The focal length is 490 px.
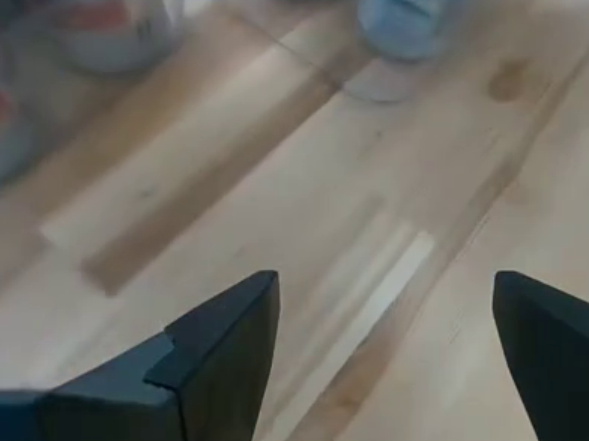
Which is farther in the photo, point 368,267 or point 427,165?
point 427,165

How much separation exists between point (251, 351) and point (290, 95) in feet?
0.597

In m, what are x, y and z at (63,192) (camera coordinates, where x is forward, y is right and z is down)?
(0.220, -0.098, -0.012)

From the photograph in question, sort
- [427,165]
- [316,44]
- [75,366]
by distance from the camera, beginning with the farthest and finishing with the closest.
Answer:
[316,44] > [427,165] > [75,366]

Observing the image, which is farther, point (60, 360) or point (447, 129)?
point (447, 129)

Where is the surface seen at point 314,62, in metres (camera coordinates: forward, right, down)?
(0.257, 0.011, -0.084)

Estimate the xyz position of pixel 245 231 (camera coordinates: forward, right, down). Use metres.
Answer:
(0.219, -0.021, 0.005)

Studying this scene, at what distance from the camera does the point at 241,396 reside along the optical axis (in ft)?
0.275

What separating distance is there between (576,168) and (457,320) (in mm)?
111

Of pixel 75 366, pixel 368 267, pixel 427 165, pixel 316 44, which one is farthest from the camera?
pixel 316 44

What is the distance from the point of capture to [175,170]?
228 millimetres

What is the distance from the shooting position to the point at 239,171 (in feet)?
0.754

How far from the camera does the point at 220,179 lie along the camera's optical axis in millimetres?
228

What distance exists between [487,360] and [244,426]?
0.497ft

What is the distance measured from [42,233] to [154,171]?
51 mm

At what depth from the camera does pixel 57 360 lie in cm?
19.5

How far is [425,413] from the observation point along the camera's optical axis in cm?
19.5

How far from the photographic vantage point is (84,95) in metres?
0.238

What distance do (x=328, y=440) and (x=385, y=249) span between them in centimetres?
8.3

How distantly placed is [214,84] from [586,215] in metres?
0.200

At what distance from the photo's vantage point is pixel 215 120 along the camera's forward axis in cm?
23.9

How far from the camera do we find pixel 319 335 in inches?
8.05

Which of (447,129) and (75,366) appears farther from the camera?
(447,129)
